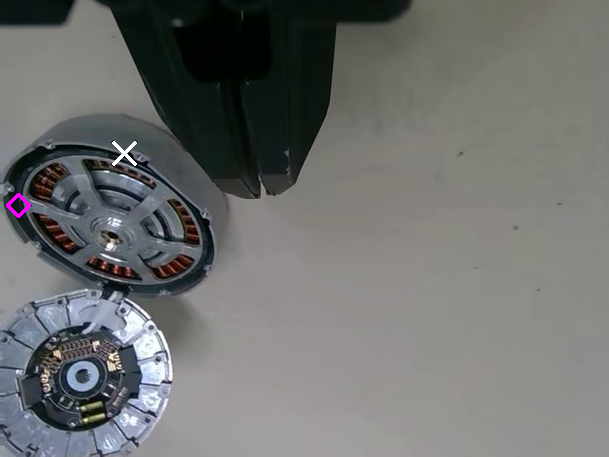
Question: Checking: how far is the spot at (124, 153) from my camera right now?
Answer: 0.14 m

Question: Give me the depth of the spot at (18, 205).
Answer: 0.16 m

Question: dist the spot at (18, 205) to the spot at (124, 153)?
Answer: 0.06 m

